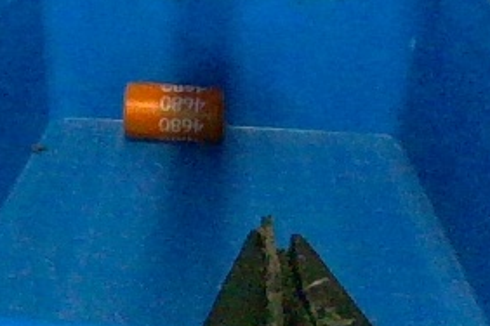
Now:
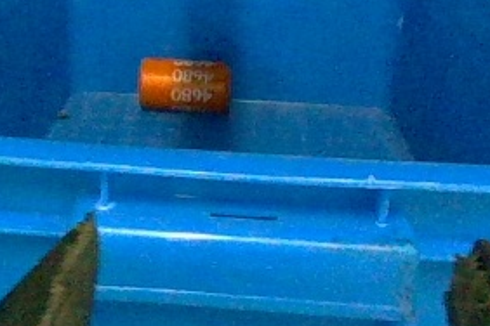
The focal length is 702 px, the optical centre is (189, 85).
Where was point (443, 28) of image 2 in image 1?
[465, 59]
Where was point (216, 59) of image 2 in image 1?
[208, 83]
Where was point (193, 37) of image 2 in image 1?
[184, 56]
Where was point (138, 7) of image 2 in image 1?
[122, 26]
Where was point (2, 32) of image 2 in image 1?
out of view
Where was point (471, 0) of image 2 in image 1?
out of view
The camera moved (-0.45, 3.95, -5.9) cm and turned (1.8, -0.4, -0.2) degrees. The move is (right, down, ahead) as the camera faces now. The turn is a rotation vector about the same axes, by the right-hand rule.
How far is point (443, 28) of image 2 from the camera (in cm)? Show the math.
In image 1: (465, 59)
Lens distortion: small
Without the rotation = (465, 59) rotated by (-1.8, 0.4, 0.2) degrees = (471, 82)
Parallax in y = 82 − 28 = 54 px
Pixels from centre = 82 − 85 = -3 px
Depth = (focal length × move down − pixels from centre × move ahead) ÷ parallax = (702 × 3.95 − (-3) × (-5.9)) ÷ 54 = (2772.9 − 17.7) ÷ 54 = 2755.2 ÷ 54 = 51.0 cm
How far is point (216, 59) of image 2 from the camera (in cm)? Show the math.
In image 1: (208, 83)
Lens distortion: small
Without the rotation = (208, 83) rotated by (-1.8, 0.4, 0.2) degrees = (213, 105)
Parallax in y = 105 − 59 = 46 px
Pixels from centre = 105 − 85 = 20 px
Depth = (focal length × move down − pixels from centre × move ahead) ÷ parallax = (702 × 3.95 − 20 × (-5.9)) ÷ 46 = (2772.9 − (-118)) ÷ 46 = 2890.9 ÷ 46 = 62.8 cm
